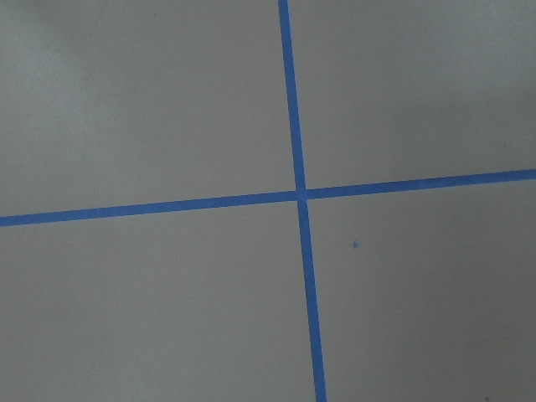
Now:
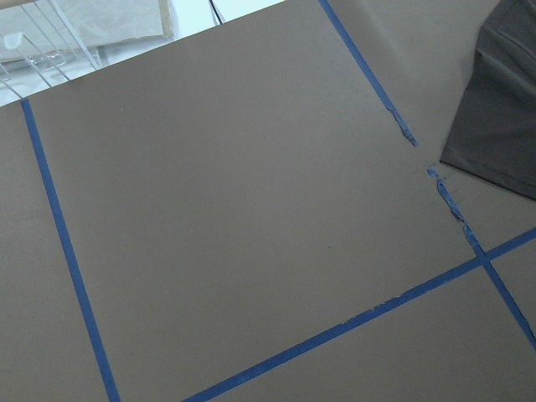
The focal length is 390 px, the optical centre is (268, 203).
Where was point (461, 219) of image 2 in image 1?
out of view
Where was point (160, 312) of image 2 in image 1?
[357, 102]
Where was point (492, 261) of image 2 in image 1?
out of view
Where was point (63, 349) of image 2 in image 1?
[257, 105]
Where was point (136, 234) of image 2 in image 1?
[351, 21]
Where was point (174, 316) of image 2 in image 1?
[370, 110]
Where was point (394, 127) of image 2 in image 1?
out of view
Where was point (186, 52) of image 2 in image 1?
out of view
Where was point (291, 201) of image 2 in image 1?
[522, 38]
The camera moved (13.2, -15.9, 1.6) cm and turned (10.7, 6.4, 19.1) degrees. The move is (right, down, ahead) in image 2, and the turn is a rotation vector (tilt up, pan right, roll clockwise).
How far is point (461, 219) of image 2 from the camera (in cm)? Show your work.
In image 1: out of view, so can't triangulate
Estimated depth ≈ 43.2 cm
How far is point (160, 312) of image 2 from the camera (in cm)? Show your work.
In image 1: (357, 102)
Lens distortion: small
With the camera's turn undone = (357, 102) rotated by (-10.7, -6.4, -19.1) degrees = (286, 161)
Shift in y = 161 - 312 = -151 px
Pixels from centre = 161 - 203 = -42 px
Depth = (focal length × move down - pixels from centre × move ahead) / shift = (390 × (-15.9) - (-42) × 1.6) / (-151) = (-6201 - (-67.2)) / (-151) = -6133.8 / (-151) = 40.6 cm
